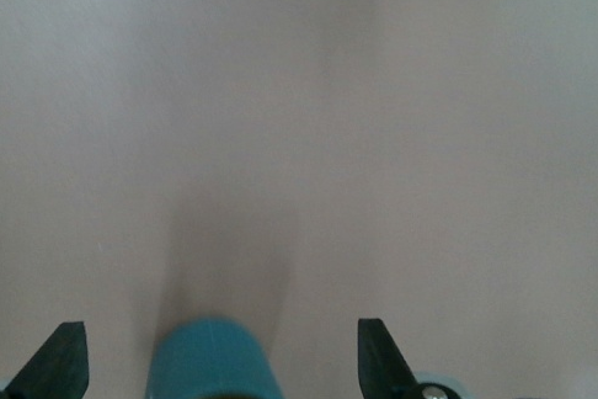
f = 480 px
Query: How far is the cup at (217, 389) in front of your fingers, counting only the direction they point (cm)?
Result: 5
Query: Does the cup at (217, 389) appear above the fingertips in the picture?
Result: no
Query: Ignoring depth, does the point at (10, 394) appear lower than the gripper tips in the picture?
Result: yes
